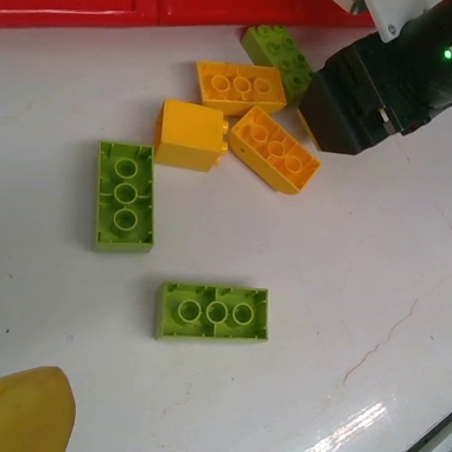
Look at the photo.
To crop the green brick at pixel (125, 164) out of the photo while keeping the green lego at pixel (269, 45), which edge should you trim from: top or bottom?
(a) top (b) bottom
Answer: (b) bottom
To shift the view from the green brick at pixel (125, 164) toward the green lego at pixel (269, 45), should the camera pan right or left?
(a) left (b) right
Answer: (b) right
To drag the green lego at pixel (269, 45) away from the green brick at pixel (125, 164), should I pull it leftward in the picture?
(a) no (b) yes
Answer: (a) no
